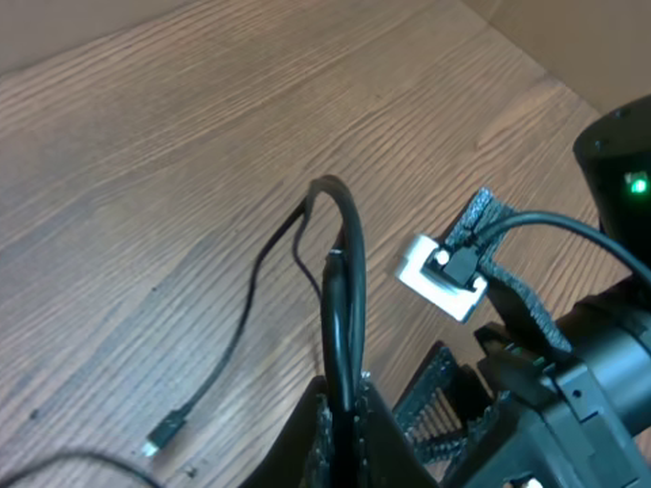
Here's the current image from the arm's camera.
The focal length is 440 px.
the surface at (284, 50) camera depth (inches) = 21.9
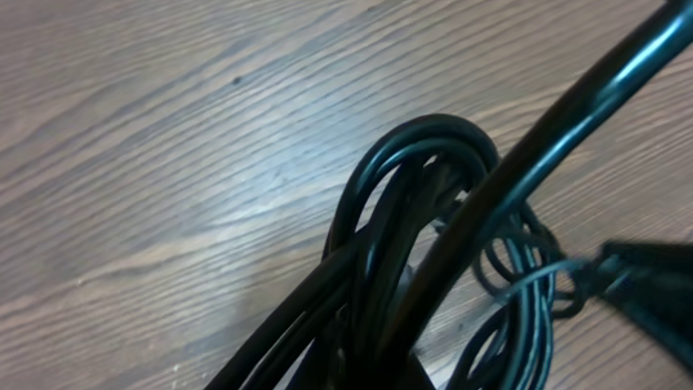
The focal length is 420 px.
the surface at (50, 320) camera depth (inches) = 11.4
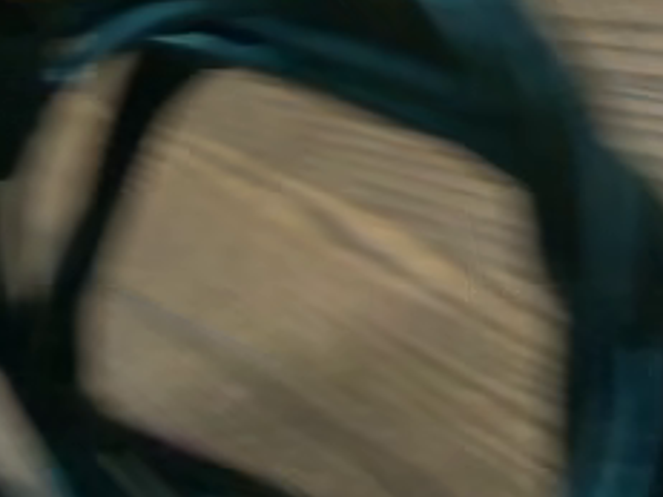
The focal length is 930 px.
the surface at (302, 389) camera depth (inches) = 13.5
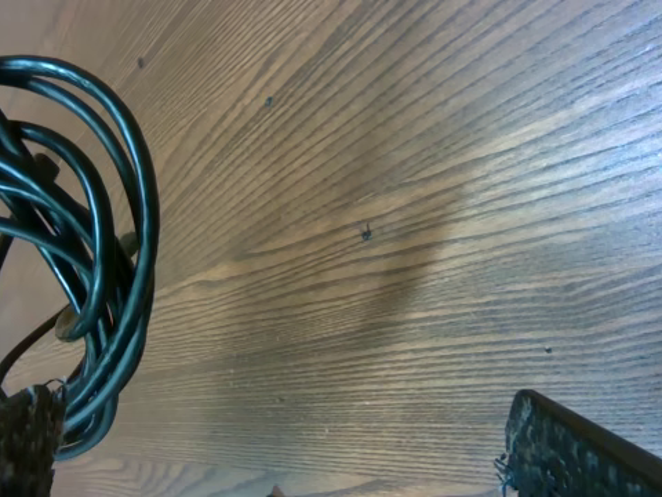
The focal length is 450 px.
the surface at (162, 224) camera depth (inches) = 15.8
